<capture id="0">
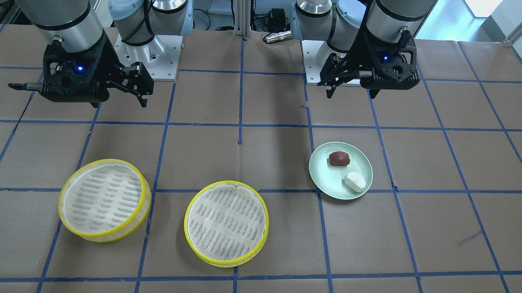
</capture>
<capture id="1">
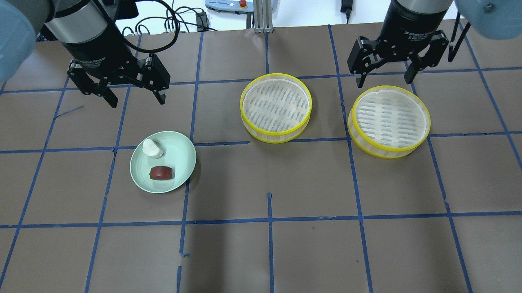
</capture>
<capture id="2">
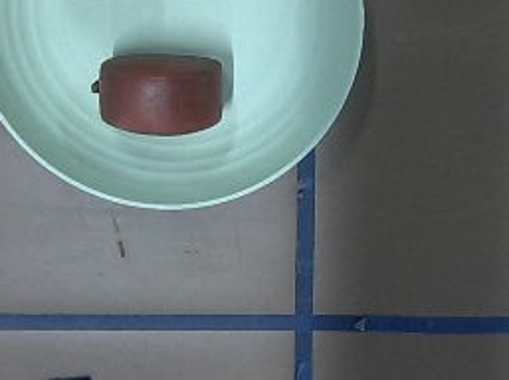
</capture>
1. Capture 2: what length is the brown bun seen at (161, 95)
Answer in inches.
2.4 inches.
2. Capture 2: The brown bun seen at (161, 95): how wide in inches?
1.6 inches wide.
